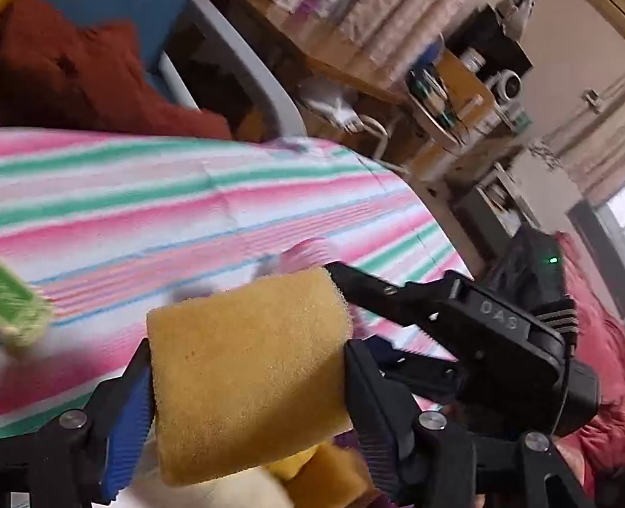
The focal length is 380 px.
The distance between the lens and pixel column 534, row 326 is 155 mm.
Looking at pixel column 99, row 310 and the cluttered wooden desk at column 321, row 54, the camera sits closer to pixel column 99, row 310.
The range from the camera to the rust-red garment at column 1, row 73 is 306 mm.
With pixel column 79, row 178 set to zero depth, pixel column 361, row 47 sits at 1060 mm.
